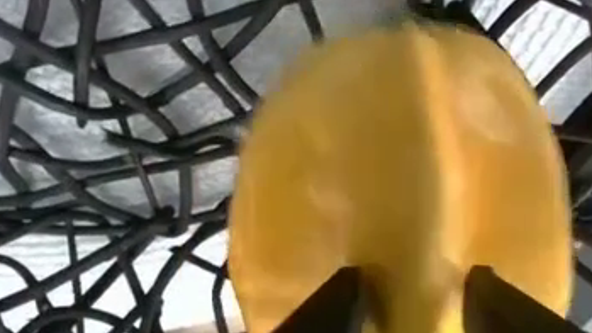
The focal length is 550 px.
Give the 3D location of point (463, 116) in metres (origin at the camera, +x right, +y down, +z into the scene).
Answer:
(0.031, -0.009, 0.098)

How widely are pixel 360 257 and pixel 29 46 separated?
93mm

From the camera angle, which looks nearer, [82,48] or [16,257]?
[82,48]

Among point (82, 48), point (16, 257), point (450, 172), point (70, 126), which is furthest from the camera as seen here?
point (16, 257)

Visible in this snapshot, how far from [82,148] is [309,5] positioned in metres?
0.077

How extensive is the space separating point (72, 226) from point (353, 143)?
0.392ft

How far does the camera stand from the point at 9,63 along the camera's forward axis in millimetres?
147

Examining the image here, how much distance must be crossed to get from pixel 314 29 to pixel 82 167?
0.079 meters

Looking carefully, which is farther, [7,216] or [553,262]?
[7,216]

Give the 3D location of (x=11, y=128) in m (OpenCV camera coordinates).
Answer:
(-0.074, -0.010, 0.159)

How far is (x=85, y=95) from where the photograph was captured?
15.0cm

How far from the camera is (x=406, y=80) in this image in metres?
0.099

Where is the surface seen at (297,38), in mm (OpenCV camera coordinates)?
(1, -34, 152)

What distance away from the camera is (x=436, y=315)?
94 millimetres

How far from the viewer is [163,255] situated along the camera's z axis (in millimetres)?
204

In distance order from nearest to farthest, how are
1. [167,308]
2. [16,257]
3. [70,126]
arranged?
[70,126], [16,257], [167,308]

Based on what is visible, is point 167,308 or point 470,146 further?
point 167,308

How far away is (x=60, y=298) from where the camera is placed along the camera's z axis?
214mm

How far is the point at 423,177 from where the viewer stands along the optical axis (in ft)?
0.310

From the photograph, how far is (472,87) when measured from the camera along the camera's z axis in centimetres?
10.0

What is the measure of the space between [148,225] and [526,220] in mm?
127

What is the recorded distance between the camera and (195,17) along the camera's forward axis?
0.140 metres
